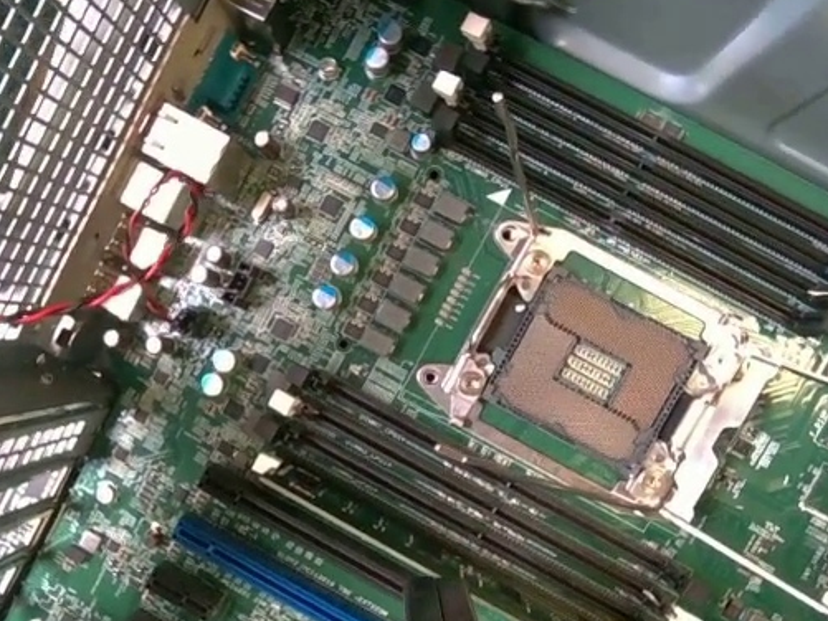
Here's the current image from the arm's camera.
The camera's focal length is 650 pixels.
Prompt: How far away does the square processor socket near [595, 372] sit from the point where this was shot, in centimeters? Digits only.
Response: 22.3

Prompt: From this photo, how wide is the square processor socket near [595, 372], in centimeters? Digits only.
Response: 5.9

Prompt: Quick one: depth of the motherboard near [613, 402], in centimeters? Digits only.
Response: 22.1

